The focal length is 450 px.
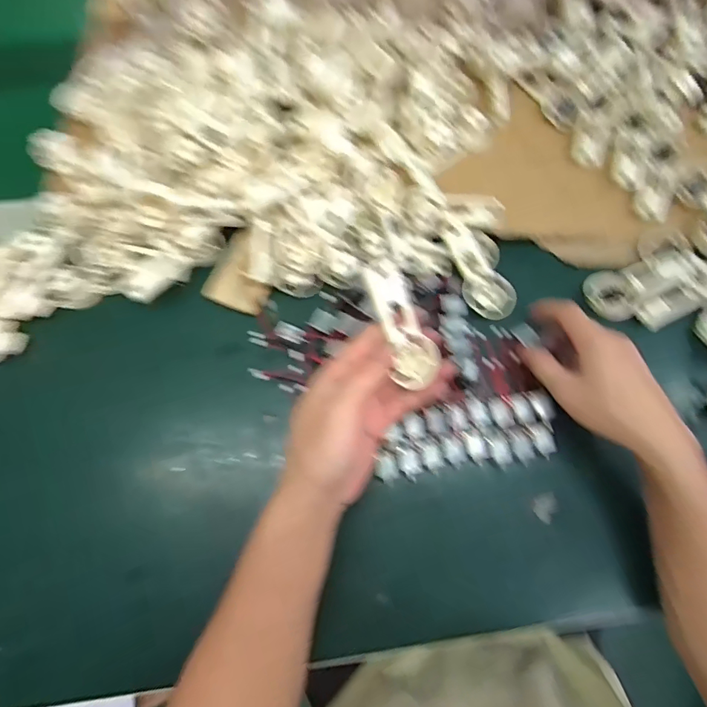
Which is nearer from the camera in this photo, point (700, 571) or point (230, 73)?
point (700, 571)

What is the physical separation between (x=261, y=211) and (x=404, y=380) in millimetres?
208

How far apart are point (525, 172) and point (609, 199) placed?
89 millimetres

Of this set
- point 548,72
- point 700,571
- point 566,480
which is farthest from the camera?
point 548,72

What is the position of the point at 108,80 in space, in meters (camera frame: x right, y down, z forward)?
(-0.251, -0.286, 0.488)

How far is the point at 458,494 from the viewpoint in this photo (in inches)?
15.54

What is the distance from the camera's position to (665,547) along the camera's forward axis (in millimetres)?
326

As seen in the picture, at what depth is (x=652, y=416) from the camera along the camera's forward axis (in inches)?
12.22

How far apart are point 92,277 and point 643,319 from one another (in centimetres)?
52.2

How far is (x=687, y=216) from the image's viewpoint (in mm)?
410

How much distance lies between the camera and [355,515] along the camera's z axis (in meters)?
0.390

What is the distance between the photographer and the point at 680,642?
1.100 ft

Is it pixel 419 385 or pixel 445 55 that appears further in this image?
pixel 445 55

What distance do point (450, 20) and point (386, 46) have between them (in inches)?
3.18

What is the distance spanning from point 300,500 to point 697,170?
1.556ft

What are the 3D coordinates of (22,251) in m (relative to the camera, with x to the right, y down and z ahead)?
(-0.297, -0.095, 0.444)

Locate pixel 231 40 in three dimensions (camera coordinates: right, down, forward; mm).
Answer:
(-110, -293, 421)

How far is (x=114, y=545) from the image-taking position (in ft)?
1.461

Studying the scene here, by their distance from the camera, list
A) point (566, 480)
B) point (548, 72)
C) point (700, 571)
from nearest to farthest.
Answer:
1. point (700, 571)
2. point (566, 480)
3. point (548, 72)

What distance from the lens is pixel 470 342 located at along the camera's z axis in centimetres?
41.3

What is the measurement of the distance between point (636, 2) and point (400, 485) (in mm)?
544

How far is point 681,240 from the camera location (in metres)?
0.404

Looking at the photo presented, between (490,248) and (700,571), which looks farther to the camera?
(490,248)
